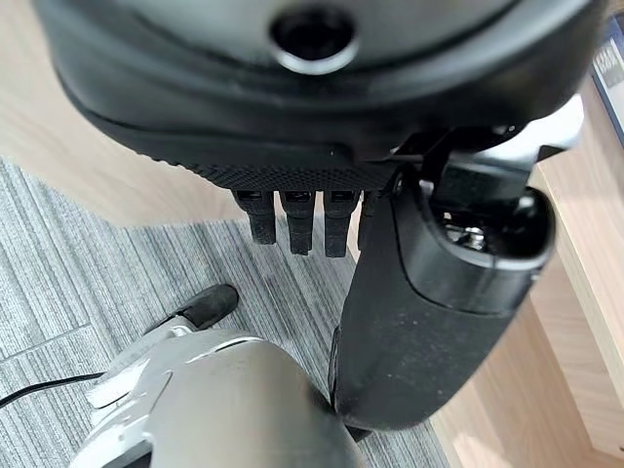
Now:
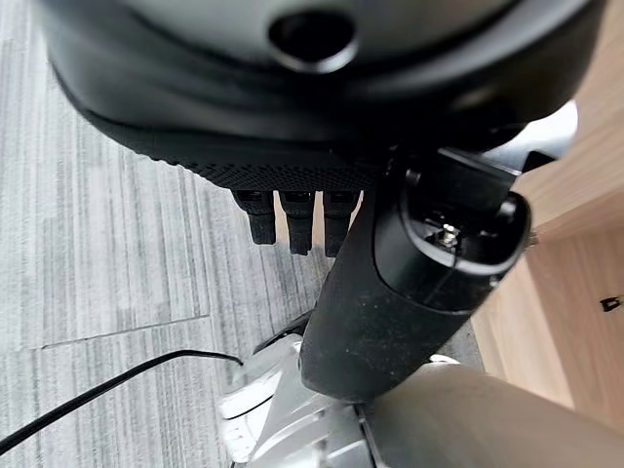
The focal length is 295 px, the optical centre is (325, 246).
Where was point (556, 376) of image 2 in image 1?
hidden
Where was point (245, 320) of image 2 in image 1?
[134, 317]
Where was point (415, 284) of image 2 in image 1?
on the gripper
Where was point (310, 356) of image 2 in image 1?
on the gripper
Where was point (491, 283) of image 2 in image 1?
on the gripper
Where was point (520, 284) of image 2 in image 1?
hidden
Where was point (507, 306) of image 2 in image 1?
hidden
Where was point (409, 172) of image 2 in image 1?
on the gripper
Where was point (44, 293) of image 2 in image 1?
out of view
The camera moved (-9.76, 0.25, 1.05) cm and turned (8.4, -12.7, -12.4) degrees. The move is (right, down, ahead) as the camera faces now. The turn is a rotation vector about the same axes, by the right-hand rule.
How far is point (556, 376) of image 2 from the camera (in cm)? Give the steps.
In image 1: hidden, so can't triangulate
Estimated depth ≈ 50.4 cm
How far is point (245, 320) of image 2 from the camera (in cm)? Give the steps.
In image 1: (134, 317)
Lens distortion: small
Without the rotation = (134, 317) rotated by (-8.4, 12.7, 12.4) degrees = (197, 320)
Shift in x = 197 − 245 = -48 px
Pixels from centre = 197 − 325 = -128 px
Depth = (focal length × move right − pixels from centre × move ahead) ÷ shift = (295 × (-9.76) − (-128) × 1.05) ÷ (-48) = (-2879.2 − (-134.4)) ÷ (-48) = -2744.8 ÷ (-48) = 57.2 cm
